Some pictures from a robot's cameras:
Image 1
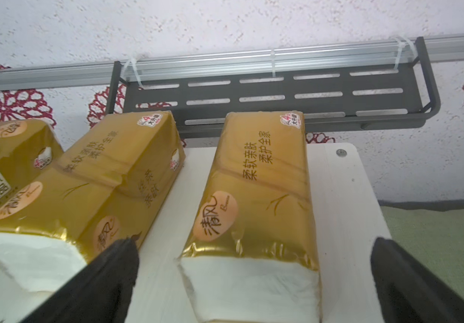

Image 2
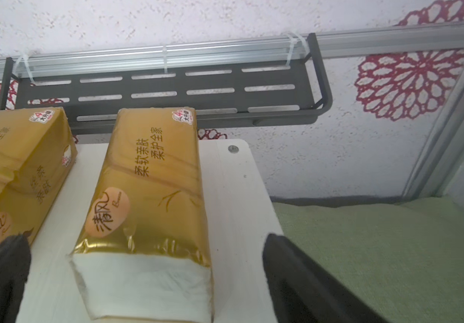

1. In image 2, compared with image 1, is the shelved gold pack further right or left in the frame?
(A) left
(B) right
(A) left
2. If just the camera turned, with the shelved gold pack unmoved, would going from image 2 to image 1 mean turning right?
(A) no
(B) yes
(A) no
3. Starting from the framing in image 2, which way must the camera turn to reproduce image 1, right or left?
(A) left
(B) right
(A) left
